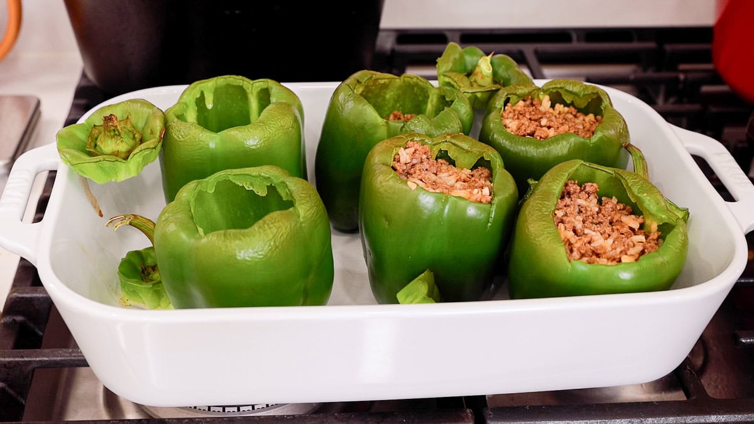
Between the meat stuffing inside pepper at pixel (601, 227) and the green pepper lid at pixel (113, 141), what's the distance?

10.3 inches

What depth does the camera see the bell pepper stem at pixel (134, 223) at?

22.9 inches

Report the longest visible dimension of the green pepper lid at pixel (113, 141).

2.3 inches

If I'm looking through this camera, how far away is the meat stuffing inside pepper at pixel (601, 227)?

21.7 inches

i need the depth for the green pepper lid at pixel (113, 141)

23.2 inches

